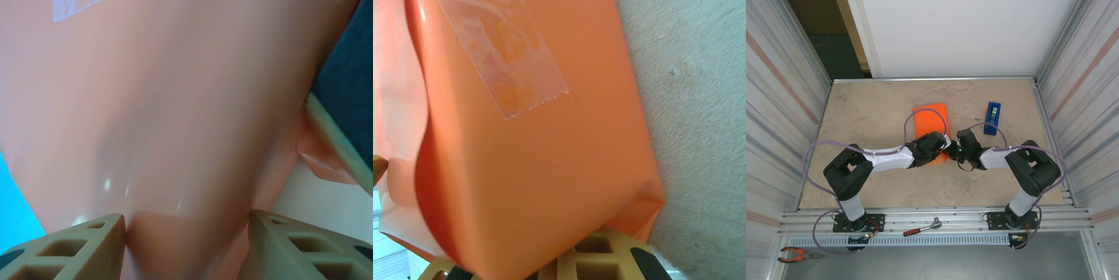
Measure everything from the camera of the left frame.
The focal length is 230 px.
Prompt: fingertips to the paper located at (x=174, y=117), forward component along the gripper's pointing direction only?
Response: 0.8 cm

